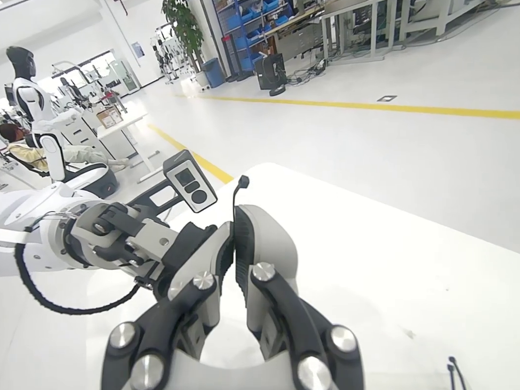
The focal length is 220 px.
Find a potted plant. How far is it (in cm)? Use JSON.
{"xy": [175, 9], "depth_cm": 419.1}
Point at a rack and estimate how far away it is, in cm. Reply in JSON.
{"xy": [247, 6], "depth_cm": 382.2}
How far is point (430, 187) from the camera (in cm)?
120.3
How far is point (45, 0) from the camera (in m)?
4.531
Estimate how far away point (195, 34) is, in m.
4.412
